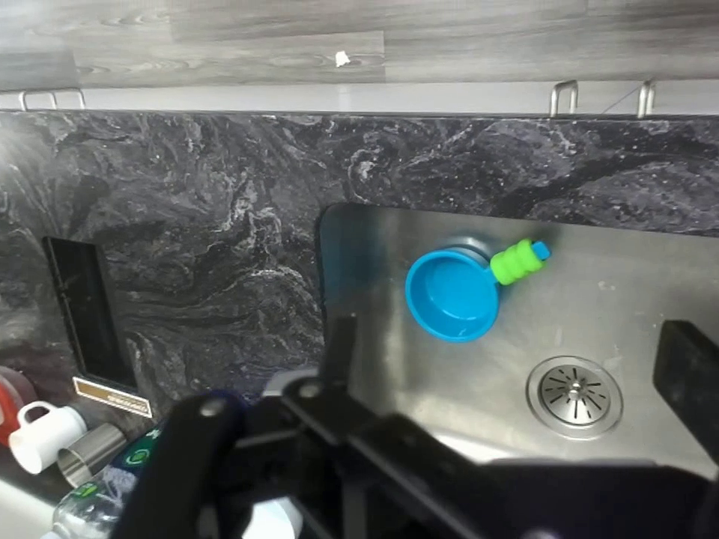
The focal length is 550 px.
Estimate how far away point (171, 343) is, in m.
0.764
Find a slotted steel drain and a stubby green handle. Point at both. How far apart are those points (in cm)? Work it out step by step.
Slotted steel drain: at (575, 396), depth ~ 68.3 cm
Stubby green handle: at (515, 263), depth ~ 60.3 cm
Difference in the image plane ~ 18.6 cm
Depth difference = 68.3 - 60.3 = 8.0 cm
Distance = sqrt(difference in the image plane**2 + depth difference**2) = sqrt(18.6**2 + 8.0**2) = 20.2 cm
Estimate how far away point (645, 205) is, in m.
0.432
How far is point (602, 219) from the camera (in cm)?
45.0
